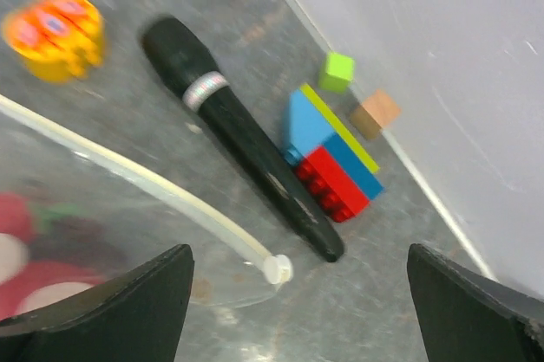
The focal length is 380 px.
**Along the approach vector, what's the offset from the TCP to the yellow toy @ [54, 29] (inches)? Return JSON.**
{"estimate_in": 7.3}

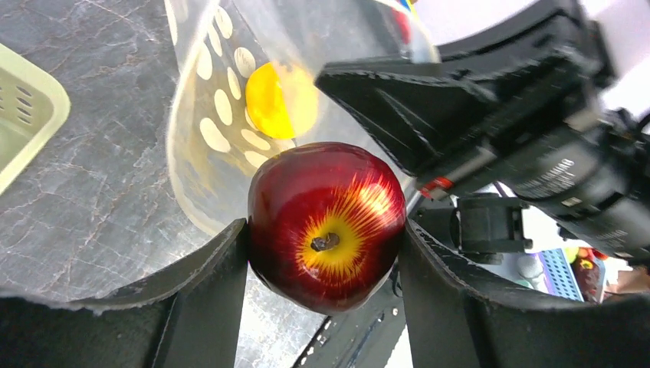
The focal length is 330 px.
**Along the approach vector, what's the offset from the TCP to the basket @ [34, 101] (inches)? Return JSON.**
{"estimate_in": 2.9}

